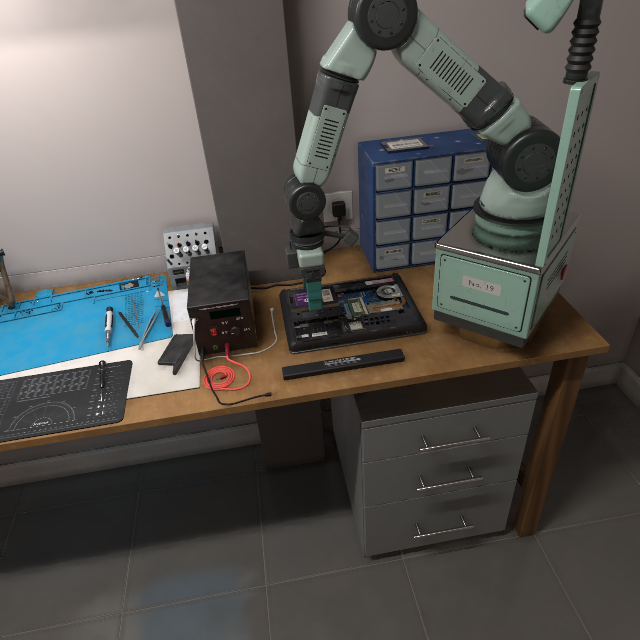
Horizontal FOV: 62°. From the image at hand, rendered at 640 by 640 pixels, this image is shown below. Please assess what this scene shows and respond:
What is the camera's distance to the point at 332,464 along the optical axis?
1.845m

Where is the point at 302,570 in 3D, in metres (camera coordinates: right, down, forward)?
(-0.051, 0.728, 1.546)

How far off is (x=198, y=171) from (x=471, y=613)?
1.362 m

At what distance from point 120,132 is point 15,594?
133.8 centimetres

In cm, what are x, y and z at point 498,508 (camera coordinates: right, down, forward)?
(49.9, 52.7, 148.8)

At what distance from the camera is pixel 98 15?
112.4 centimetres

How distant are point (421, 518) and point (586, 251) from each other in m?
0.980

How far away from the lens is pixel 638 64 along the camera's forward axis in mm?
1370

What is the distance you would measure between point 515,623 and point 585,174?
124.7cm

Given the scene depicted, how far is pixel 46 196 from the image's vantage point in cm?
132.3

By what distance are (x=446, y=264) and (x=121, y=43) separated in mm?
849

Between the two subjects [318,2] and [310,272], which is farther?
[318,2]

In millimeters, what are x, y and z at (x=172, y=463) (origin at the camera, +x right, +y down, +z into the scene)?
(-525, 511, 1894)

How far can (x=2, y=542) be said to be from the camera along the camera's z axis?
1685 mm

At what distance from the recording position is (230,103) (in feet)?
3.717

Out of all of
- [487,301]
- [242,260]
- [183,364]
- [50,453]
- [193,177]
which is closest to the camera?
[487,301]

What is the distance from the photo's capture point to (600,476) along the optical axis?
173.4cm

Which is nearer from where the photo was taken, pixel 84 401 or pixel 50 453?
pixel 84 401

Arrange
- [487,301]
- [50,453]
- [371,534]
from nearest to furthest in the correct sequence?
[487,301] → [371,534] → [50,453]

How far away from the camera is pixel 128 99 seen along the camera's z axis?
4.022ft

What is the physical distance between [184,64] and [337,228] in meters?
0.565

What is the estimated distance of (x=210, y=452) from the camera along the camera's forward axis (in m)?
1.923

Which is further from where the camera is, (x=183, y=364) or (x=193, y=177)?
(x=193, y=177)
